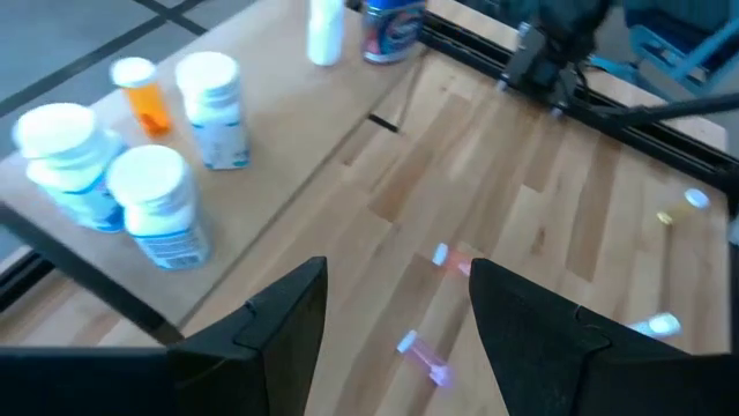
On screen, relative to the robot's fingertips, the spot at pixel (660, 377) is lower.
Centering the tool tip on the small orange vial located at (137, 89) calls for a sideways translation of 7.4 inches left.
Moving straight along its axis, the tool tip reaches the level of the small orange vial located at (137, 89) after 7.7 inches.
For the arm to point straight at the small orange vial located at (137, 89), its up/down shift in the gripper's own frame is 1.8 inches up.
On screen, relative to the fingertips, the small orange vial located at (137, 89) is higher.
